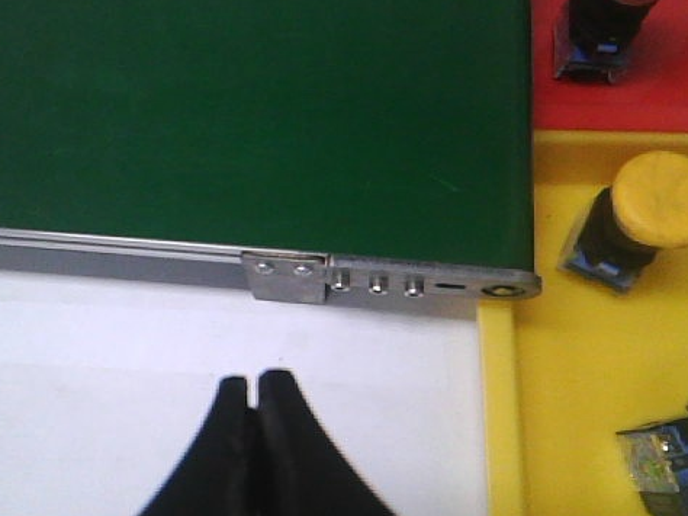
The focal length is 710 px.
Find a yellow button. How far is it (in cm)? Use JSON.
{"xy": [666, 194], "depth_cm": 26.3}
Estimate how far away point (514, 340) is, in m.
0.298
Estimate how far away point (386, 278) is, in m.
0.275
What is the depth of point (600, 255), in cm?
30.4
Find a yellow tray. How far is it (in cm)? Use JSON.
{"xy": [605, 361], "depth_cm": 32.0}
